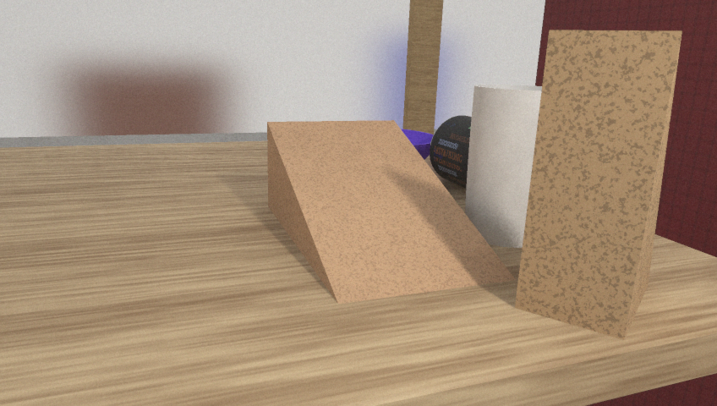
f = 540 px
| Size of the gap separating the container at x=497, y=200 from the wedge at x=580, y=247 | 3.4 centimeters |
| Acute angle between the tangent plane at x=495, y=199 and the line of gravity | 2° |
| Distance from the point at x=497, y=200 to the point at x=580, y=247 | 12.1 centimeters |
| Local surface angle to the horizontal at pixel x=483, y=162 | 89° |
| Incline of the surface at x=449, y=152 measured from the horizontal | 83° |
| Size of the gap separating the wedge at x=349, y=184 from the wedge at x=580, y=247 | 1.3 centimeters |
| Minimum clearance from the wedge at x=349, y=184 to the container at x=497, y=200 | 1.4 centimeters |
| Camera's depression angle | 16° |
